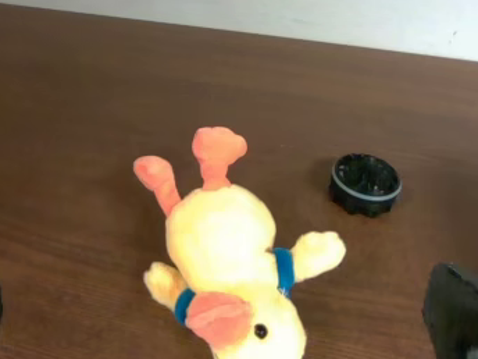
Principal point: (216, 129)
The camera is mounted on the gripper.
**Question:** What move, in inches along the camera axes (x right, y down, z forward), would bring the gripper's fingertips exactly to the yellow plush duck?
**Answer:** (0.2, 1.9, 5.2)

